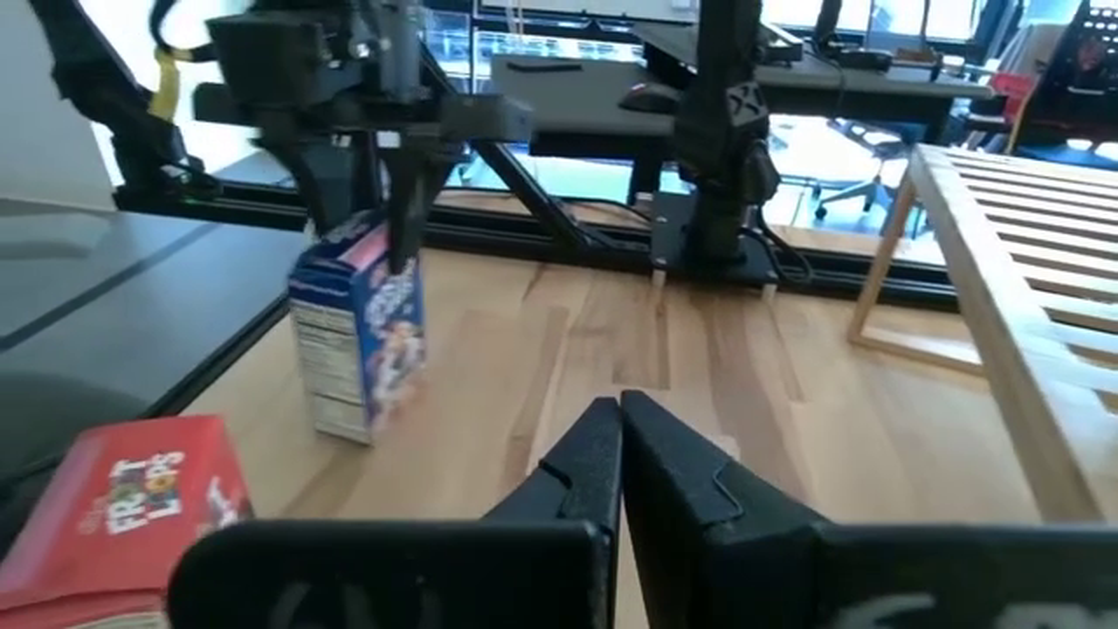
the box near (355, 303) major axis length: 131 millimeters
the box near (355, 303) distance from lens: 301 millimeters
